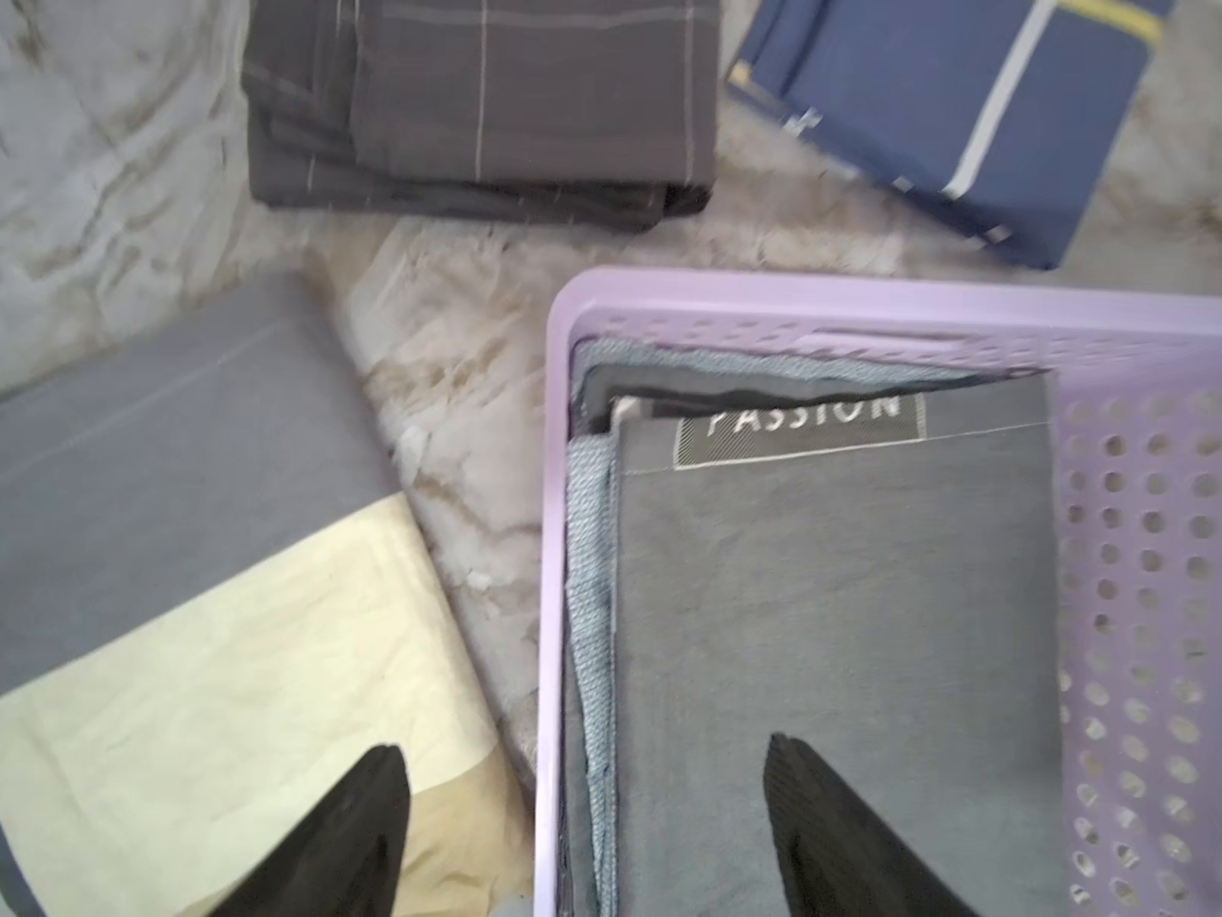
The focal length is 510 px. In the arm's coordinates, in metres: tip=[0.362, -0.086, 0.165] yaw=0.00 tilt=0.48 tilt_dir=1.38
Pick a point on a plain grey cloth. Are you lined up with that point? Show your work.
Plain grey cloth: at (838, 581)
Going straight down, the gripper lands at: (568, 631)
Error right in the image ~ 0.113 m
Error up in the image ~ 0.006 m
Image right, in the arm's axes = (cos(yaw), sin(yaw)) = (cos(0.00), sin(0.00)) = (1.000, 0.000)
Image up, in the arm's axes = (-sin(yaw), cos(yaw)) = (0.000, 1.000)
Move = error right * image right + error up * image up = 0.113 * (1.000, 0.000) + 0.006 * (0.000, 1.000) = (0.113, 0.006) m
Target = tip + move = (0.362, -0.086) + (0.113, 0.006) = (0.475, -0.080) m
Distance to move = sqrt(0.113**2 + 0.006**2) = 0.113 m
Lined up (within 0.02 m)? 0.113 >= 0.02, so no
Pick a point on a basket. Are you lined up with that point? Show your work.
Basket: at (1169, 393)
Going straight down, the gripper lands at: (568, 631)
Error right in the image ~ 0.238 m
Error up in the image ~ 0.077 m
Image right, in the arm's axes = (cos(yaw), sin(yaw)) = (cos(0.00), sin(0.00)) = (1.000, 0.000)
Image up, in the arm's axes = (-sin(yaw), cos(yaw)) = (0.000, 1.000)
Move = error right * image right + error up * image up = 0.238 * (1.000, 0.000) + 0.077 * (0.000, 1.000) = (0.238, 0.077) m
Target = tip + move = (0.362, -0.086) + (0.238, 0.077) = (0.600, -0.009) m
Distance to move = sqrt(0.238**2 + 0.077**2) = 0.250 m
Lined up (within 0.02 m)? 0.250 >= 0.02, so no
